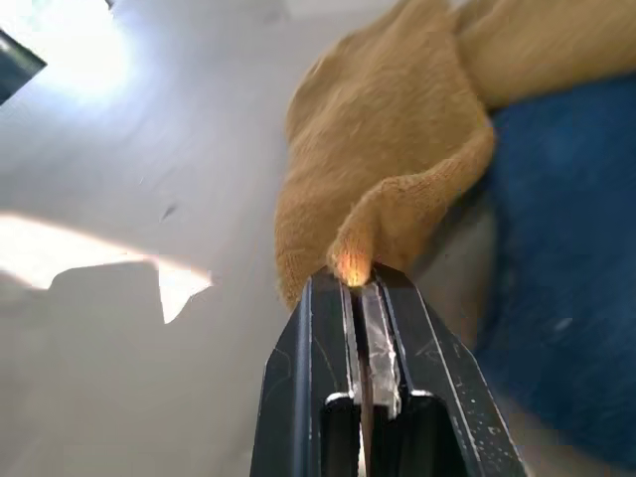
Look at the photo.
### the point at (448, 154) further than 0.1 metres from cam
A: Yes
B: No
A

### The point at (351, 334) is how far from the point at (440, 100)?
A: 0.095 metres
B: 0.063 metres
A

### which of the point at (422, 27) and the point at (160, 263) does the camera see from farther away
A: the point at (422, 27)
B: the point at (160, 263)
B

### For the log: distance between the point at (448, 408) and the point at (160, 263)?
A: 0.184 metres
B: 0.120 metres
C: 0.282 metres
A

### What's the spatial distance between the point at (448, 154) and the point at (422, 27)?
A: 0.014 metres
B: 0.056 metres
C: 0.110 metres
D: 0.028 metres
B

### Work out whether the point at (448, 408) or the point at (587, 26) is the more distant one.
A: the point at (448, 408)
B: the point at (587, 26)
B

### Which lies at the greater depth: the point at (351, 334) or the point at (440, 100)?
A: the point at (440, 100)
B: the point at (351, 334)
A

